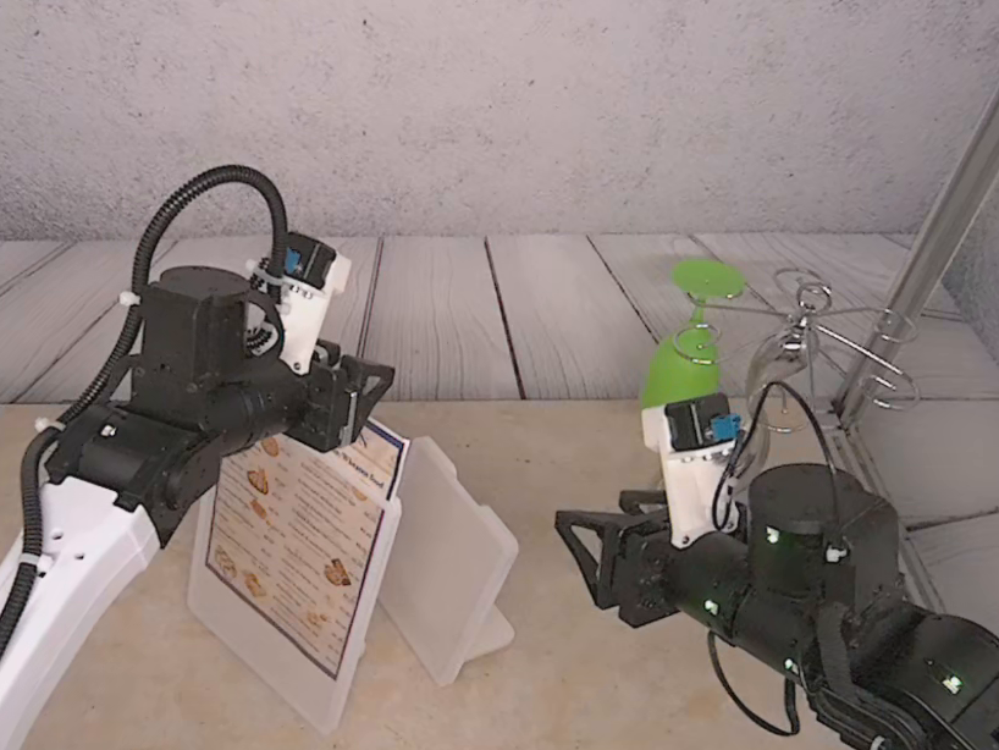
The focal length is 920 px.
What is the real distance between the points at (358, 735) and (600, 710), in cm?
25.1
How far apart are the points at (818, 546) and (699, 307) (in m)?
0.566
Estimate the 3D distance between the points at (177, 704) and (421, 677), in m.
0.258
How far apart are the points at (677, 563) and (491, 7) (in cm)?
59.9
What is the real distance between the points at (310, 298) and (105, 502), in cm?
22.4
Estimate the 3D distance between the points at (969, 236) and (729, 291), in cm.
32.4
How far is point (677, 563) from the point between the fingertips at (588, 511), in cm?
10.9
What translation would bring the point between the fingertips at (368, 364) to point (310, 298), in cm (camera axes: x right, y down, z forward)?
-4.1, -3.5, -9.7
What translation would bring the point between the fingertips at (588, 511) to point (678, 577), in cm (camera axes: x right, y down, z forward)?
3.2, 3.7, -10.0
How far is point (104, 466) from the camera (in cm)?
52.9
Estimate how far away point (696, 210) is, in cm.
105.8
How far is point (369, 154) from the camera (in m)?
1.005
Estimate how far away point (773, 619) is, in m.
0.522
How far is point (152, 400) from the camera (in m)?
0.575
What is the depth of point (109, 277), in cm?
112.0
